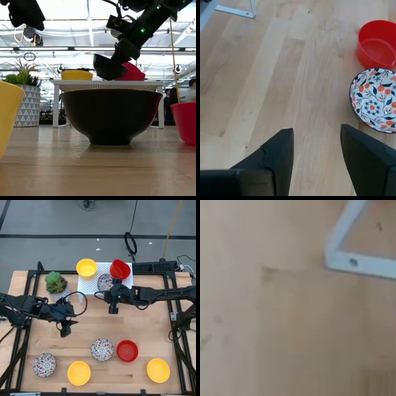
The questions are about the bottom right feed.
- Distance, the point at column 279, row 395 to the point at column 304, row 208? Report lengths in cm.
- approximately 13.6 centimetres
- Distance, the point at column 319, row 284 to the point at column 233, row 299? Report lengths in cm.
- approximately 5.6 centimetres
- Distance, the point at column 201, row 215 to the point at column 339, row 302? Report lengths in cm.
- approximately 10.0 centimetres
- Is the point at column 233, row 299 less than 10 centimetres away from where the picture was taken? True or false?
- false
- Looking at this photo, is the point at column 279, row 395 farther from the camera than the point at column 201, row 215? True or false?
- false
